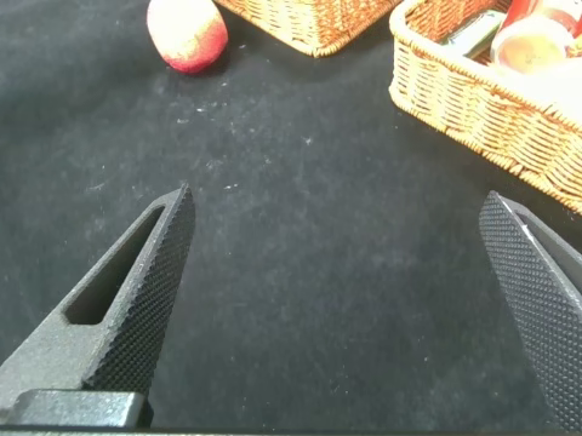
the surface at (351, 99) z distance from camera ... 340 millimeters
the peach at (187, 33)/the surface at (279, 264) farther from lens ... The peach at (187, 33)
3D dist the peach at (187, 33) to the surface at (486, 349) ... 347 millimeters
sensor-to-surface at (40, 109) distance ... 423 millimeters
